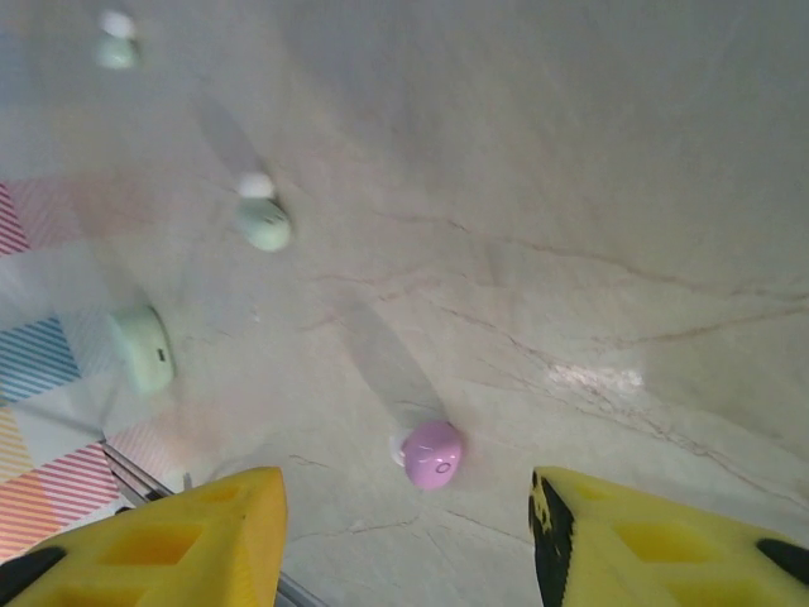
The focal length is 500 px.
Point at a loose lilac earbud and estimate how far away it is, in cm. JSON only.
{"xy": [432, 454], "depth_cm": 13.8}
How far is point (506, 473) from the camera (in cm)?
13.6
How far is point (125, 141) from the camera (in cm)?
25.9
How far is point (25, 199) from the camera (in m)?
0.50
